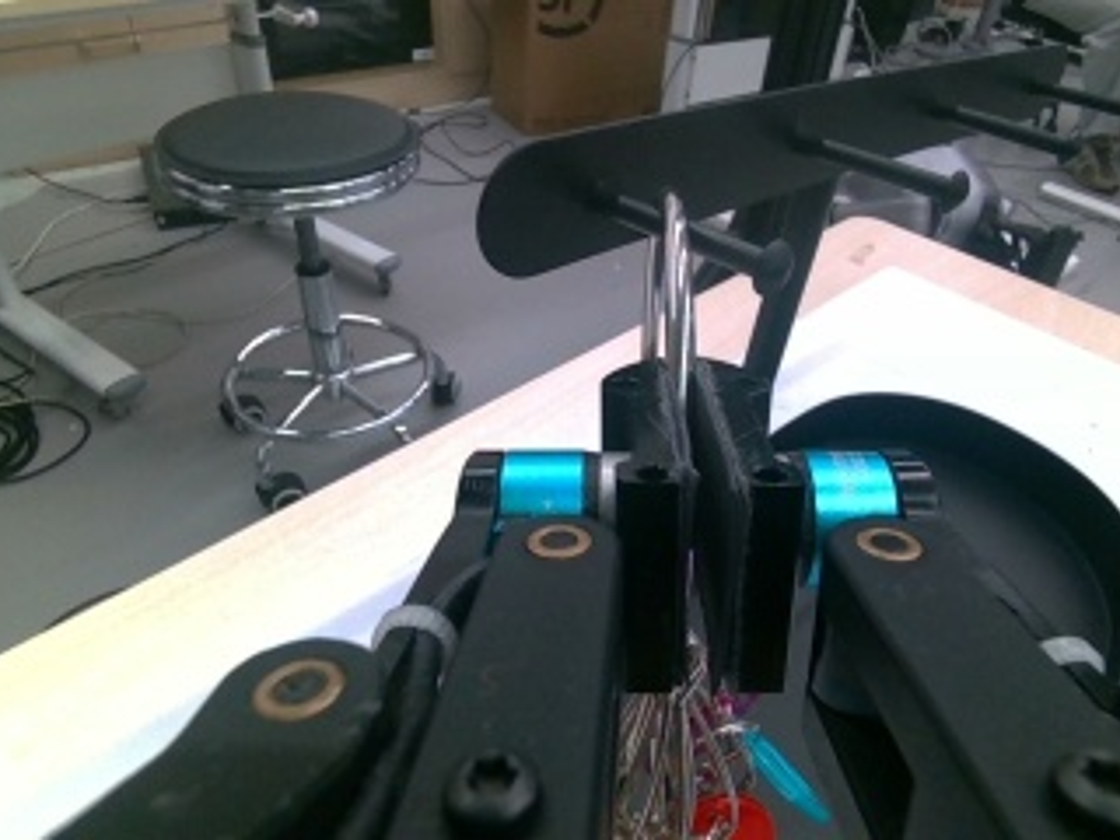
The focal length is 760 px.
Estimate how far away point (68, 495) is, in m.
1.100
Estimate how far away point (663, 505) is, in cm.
8.3
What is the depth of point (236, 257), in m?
1.651
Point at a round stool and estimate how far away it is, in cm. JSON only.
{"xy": [281, 152], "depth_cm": 88.5}
